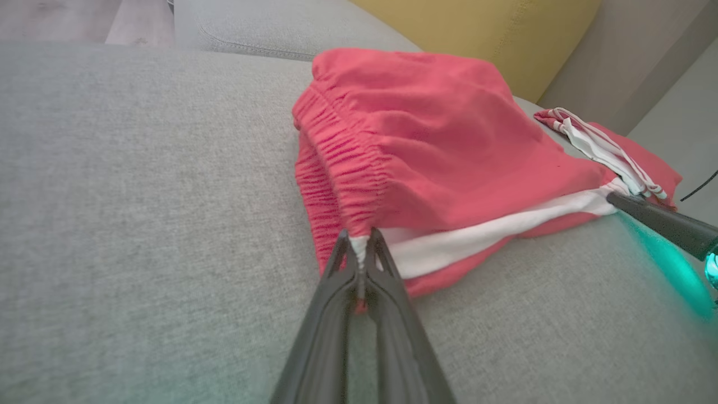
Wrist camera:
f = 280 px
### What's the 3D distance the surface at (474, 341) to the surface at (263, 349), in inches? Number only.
3.4

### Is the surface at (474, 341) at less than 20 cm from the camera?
Yes

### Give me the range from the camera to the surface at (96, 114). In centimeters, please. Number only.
14.0

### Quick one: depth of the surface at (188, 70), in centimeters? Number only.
20.4

